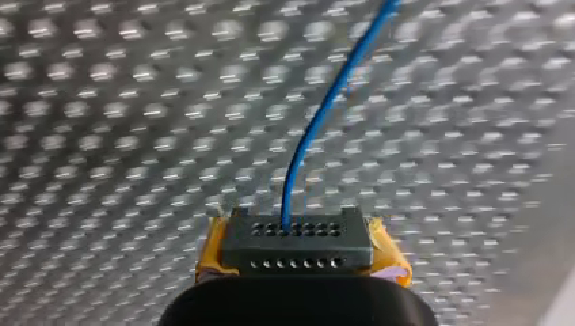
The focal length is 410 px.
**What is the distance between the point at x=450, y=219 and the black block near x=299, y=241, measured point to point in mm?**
164 mm.

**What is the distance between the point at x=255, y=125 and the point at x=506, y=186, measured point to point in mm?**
144 mm.

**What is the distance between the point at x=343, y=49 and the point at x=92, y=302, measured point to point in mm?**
257 mm.

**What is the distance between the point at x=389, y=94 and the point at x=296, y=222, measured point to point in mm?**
103 mm.

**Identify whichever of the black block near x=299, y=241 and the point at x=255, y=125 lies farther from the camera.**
The point at x=255, y=125.

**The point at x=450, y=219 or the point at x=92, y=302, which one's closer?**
The point at x=450, y=219.

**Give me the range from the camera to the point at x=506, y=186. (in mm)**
230 mm.

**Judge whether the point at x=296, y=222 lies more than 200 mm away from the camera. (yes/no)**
No.

